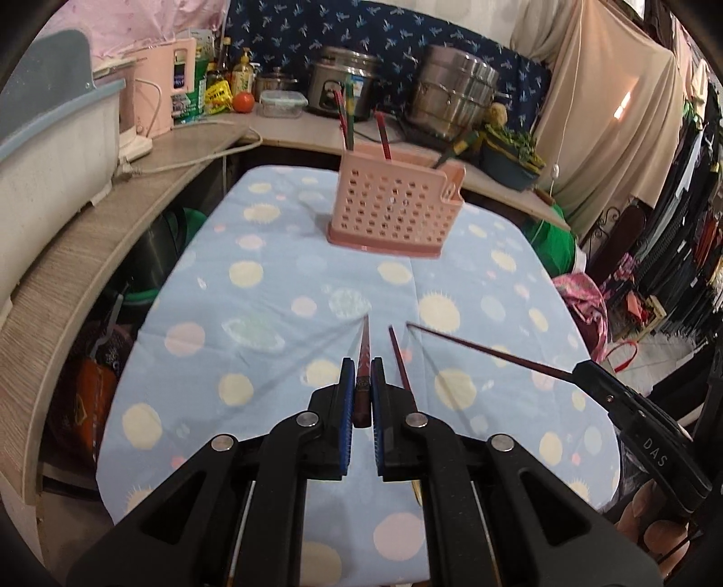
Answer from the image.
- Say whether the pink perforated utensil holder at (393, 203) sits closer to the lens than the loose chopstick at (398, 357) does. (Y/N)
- N
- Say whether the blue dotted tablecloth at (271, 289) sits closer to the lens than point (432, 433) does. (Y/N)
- N
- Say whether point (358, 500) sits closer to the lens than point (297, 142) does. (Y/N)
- Y
